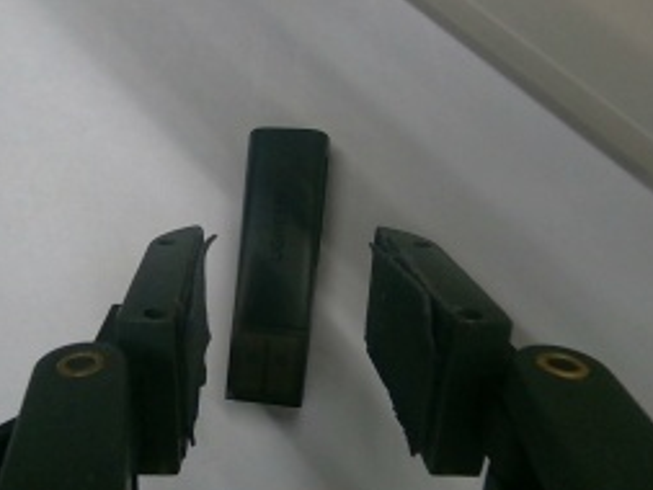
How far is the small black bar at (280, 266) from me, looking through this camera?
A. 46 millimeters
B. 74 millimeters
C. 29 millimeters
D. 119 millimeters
D. 119 millimeters
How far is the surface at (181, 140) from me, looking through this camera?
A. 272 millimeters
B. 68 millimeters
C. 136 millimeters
C. 136 millimeters
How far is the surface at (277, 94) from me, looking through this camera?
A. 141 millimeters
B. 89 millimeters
A. 141 millimeters
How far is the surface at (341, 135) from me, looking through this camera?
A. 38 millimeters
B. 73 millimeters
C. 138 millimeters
C. 138 millimeters
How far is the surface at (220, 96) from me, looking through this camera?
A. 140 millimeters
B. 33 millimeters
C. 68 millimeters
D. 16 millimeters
A. 140 millimeters
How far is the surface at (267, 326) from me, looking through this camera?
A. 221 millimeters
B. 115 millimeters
B. 115 millimeters
